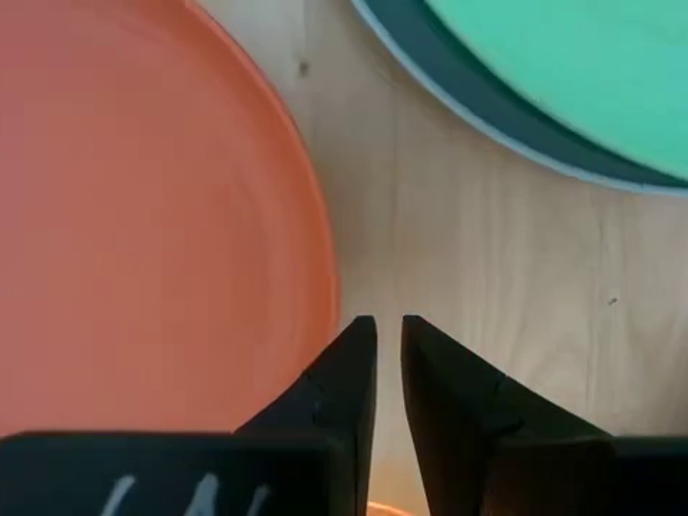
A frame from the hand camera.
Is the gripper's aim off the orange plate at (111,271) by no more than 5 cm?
no
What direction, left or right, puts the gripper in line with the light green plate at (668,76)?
right
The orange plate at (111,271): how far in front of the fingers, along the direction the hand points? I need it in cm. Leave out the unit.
5.2
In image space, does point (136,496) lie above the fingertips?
no
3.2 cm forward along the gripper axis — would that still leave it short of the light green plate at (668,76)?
yes
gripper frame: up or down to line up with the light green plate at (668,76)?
up
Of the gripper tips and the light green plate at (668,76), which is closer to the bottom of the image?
the gripper tips
